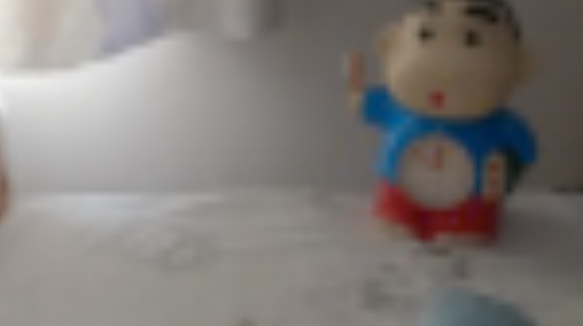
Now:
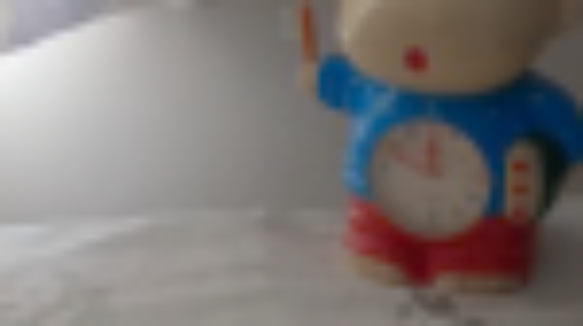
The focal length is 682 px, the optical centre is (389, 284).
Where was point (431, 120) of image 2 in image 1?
[439, 135]
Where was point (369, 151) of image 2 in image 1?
[397, 153]
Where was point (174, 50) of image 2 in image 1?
[220, 67]
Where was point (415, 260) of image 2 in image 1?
[423, 223]
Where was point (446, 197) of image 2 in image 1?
[446, 183]
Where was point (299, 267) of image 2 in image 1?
[343, 227]
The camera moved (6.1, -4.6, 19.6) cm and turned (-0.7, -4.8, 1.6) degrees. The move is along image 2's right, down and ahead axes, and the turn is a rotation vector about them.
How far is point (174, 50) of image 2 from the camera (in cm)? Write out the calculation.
Match in image 1: (220, 67)
Lens distortion: too large to triangulate
Depth ≈ 61.8 cm
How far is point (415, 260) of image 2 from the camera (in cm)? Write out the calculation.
Match in image 1: (423, 223)
Lens distortion: small
Without the rotation = (423, 223) rotated by (0.7, 4.8, -1.6) degrees = (479, 212)
Parallax in x = 479 − 415 = 64 px
Pixels from centre = 479 − 389 = 90 px
Depth = (focal length × move right − pixels from centre × move ahead) / parallax = (682 × 6.1 − 90 × 19.6) / 64 = (4160.2 − 1764) / 64 = 2396.2 / 64 = 37.4 cm
